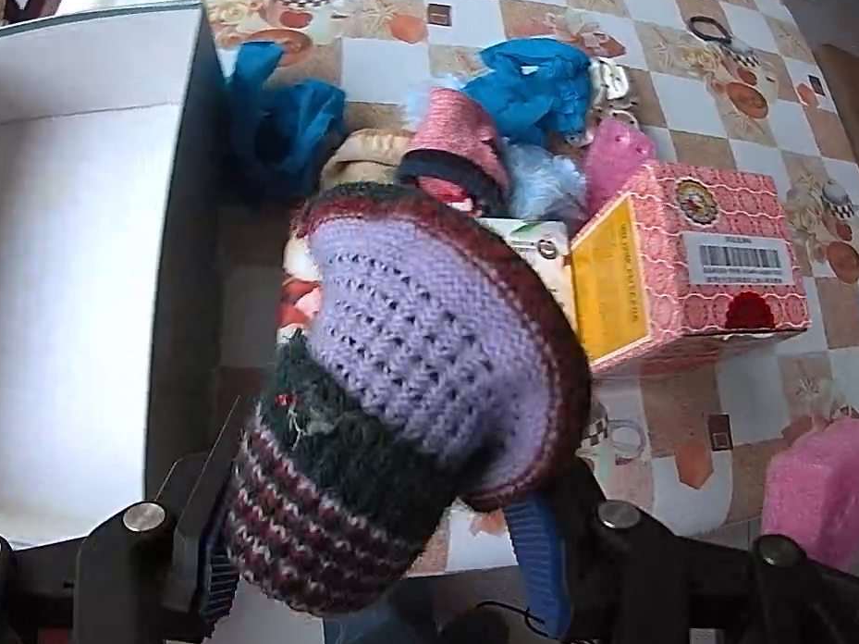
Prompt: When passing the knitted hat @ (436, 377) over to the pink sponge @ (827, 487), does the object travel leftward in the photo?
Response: no

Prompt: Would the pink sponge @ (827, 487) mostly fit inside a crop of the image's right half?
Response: yes

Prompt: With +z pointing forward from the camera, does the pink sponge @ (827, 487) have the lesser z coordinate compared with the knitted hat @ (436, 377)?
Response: no

